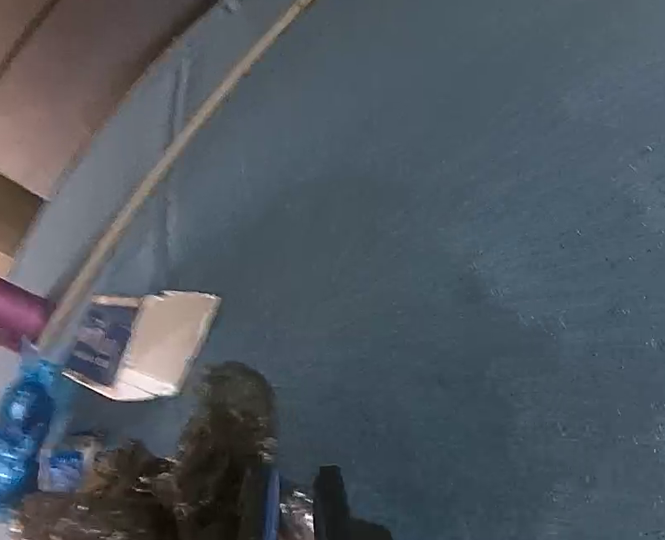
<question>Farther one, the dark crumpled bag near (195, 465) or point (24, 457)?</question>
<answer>Point (24, 457).</answer>
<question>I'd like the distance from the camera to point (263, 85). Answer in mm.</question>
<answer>~396 mm.</answer>
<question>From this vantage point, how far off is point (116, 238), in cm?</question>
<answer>~42.5 cm.</answer>
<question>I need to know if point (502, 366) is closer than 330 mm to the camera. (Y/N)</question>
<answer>Y.</answer>
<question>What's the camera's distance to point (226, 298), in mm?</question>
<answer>~289 mm.</answer>
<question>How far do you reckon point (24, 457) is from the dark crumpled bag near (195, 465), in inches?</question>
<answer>~10.0 in.</answer>
